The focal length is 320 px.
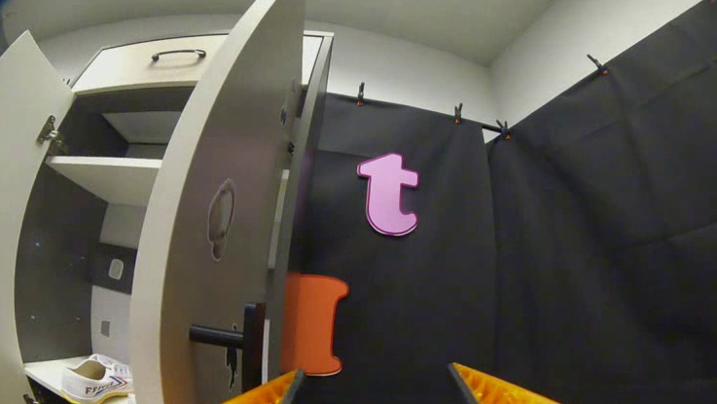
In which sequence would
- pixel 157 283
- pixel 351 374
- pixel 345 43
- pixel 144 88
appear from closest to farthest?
pixel 157 283 → pixel 144 88 → pixel 351 374 → pixel 345 43

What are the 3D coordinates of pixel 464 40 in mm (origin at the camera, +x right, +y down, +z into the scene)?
(678, -1220, 1712)

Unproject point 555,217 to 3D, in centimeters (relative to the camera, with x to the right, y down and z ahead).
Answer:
(53.6, 4.0, 72.9)

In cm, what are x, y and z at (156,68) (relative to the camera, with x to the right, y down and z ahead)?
(-36.8, -28.2, 43.1)

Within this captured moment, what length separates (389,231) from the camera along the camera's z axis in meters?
0.879

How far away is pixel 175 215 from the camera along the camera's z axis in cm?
11.1

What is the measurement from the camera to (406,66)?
1706 mm

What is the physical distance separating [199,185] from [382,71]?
1.754 meters

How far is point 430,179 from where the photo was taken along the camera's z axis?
980 millimetres

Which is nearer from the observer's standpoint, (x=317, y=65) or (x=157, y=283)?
(x=157, y=283)

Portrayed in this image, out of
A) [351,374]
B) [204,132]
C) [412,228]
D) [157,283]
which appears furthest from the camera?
[412,228]

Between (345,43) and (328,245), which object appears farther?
(345,43)

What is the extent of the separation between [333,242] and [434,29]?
169.0 centimetres

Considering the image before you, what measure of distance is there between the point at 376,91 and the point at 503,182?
3.108 feet

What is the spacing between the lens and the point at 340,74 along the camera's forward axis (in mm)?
1607

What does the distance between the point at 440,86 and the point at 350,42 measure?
2.070 ft

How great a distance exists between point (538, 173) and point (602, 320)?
20.93 inches

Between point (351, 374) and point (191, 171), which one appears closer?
point (191, 171)

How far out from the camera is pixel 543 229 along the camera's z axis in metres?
0.760

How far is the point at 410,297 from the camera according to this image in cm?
81.1

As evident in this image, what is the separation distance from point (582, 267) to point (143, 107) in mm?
1051

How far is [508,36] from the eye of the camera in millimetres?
1573

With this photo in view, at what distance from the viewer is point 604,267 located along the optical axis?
535 millimetres
